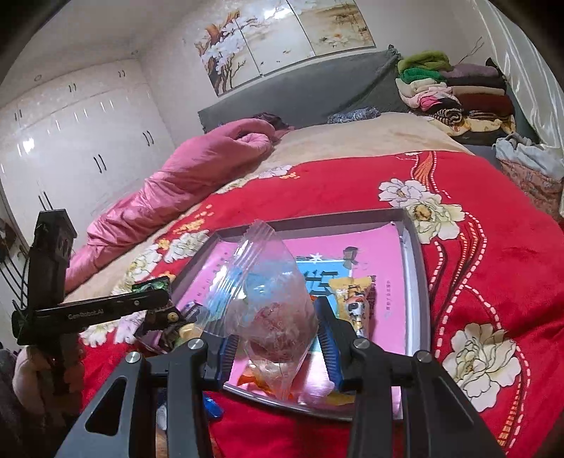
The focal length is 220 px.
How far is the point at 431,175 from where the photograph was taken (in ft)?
1.11

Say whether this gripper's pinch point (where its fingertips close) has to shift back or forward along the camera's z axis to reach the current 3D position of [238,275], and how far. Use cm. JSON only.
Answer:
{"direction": "back", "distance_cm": 3.8}

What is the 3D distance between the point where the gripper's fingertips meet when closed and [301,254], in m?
0.15

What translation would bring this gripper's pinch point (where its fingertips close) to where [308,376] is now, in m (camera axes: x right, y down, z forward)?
(0.021, 0.066, 0.019)

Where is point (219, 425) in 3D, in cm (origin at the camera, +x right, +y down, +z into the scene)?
(-5.0, 15.0, 13.0)

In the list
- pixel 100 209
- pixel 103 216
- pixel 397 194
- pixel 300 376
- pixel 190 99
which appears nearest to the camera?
pixel 300 376

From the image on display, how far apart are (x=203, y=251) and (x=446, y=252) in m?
0.34

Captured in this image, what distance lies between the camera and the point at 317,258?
0.26 meters

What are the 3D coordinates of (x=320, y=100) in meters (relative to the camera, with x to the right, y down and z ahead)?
(0.367, -1.311, 1.592)

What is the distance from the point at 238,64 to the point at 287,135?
1209 mm

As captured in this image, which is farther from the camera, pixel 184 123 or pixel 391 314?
pixel 184 123

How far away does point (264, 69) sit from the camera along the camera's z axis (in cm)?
169.3

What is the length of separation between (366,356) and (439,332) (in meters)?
0.11

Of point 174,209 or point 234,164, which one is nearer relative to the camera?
point 174,209

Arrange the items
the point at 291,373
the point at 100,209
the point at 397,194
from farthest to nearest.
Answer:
the point at 100,209 > the point at 397,194 > the point at 291,373

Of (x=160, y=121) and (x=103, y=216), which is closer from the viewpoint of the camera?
(x=103, y=216)

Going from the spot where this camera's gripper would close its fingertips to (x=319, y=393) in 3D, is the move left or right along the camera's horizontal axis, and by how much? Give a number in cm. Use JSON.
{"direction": "right", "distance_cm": 2.8}

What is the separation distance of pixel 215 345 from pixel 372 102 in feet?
6.62

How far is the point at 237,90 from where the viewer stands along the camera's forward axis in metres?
1.91

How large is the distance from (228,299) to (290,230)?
231 mm

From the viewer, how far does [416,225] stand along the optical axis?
0.769 feet

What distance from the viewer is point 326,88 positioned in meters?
1.52

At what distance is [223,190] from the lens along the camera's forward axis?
27.22 inches

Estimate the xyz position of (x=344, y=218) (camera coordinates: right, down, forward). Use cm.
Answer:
(8.3, -3.6, 27.1)

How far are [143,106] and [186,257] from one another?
3067mm

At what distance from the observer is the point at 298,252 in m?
0.28

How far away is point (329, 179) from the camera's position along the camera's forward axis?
46.1cm
